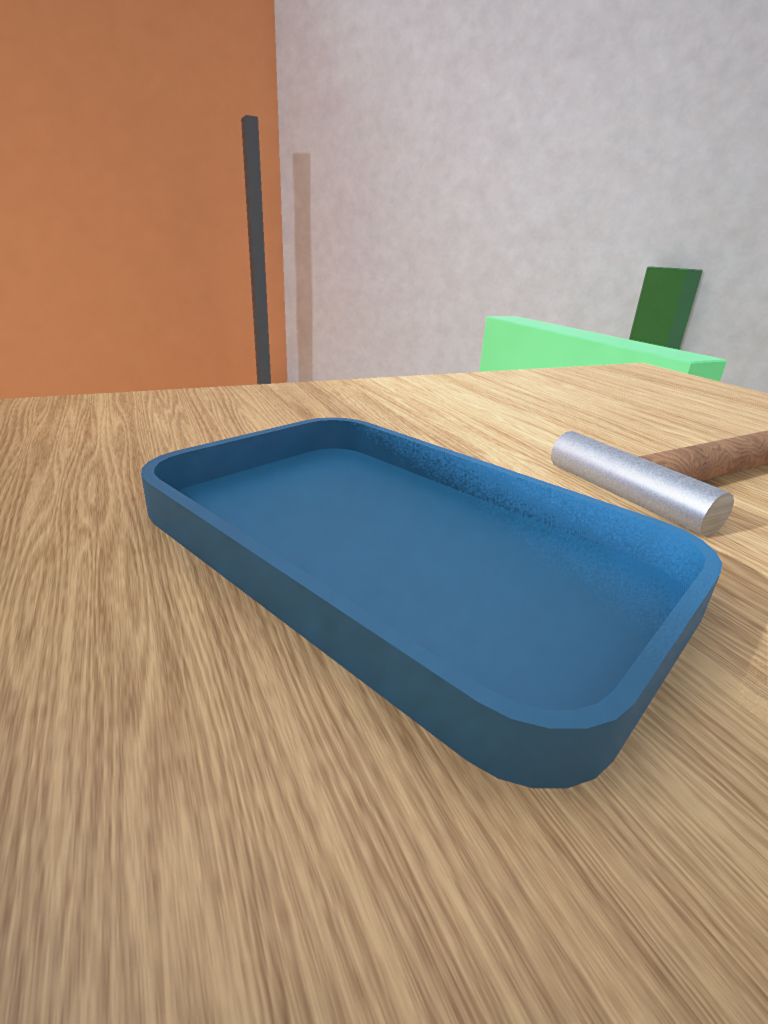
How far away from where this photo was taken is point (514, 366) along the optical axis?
5.905ft

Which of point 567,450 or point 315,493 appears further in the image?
point 567,450

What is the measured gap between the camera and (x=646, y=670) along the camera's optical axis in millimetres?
157

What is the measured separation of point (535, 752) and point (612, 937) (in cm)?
4.0

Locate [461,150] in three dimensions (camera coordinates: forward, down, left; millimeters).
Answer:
(2763, -1913, -410)

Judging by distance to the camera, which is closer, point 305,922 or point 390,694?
point 305,922

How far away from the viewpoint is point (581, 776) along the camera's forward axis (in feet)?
0.483

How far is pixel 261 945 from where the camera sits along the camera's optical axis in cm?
11.1

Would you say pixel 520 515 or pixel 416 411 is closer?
pixel 520 515

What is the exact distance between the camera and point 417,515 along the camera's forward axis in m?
0.288

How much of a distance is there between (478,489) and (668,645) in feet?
0.514

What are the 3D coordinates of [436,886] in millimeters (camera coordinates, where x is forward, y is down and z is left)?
(123, 88, -12)

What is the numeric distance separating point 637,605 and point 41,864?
21.8 centimetres

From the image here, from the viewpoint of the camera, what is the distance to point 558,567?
0.247m

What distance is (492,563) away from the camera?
9.72 inches

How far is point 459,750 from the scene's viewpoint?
0.508ft

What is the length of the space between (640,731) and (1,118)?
2.841 meters
